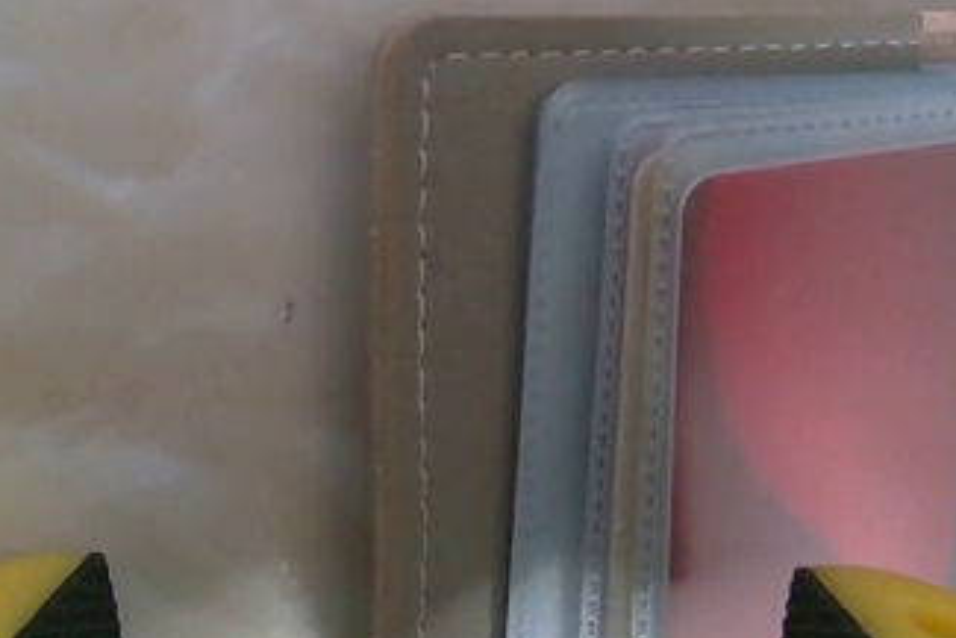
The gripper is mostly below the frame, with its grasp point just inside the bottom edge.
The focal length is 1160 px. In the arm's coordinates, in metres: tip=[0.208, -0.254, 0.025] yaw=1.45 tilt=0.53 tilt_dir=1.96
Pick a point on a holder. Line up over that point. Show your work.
Holder: at (469, 421)
Going straight down, the gripper lands at: (404, 565)
Offset right in the image ≈ 0.006 m
Offset up in the image ≈ 0.012 m
Image right, in the arm's axes = (cos(yaw), sin(yaw)) = (cos(1.45), sin(1.45)) = (0.121, 0.993)
Image up, in the arm's axes = (-sin(yaw), cos(yaw)) = (-0.993, 0.121)
Move = offset right × image right + offset up × image up = 0.006 × (0.121, 0.993) + 0.012 × (-0.993, 0.121) = (-0.011, 0.007) m
Target = tip + move = (0.208, -0.254) + (-0.011, 0.007) = (0.197, -0.247) m
Length of the move = √((-0.011)² + 0.007²) = 0.013 m
Lined up already (within 0.02 m)? 0.013 < 0.02, so yes
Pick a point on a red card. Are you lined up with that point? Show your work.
Red card: at (845, 366)
Going straight down, the gripper lands at: (404, 565)
Offset right in the image ≈ 0.040 m
Offset up in the image ≈ 0.015 m
Image right, in the arm's axes = (cos(yaw), sin(yaw)) = (cos(1.45), sin(1.45)) = (0.121, 0.993)
Image up, in the arm's axes = (-sin(yaw), cos(yaw)) = (-0.993, 0.121)
Move = offset right × image right + offset up × image up = 0.040 × (0.121, 0.993) + 0.015 × (-0.993, 0.121) = (-0.010, 0.042) m
Target = tip + move = (0.208, -0.254) + (-0.010, 0.042) = (0.198, -0.212) m
Length of the move = √((-0.010)² + 0.042²) = 0.043 m
Lined up (within 0.02 m)? 0.043 ≥ 0.02, so no
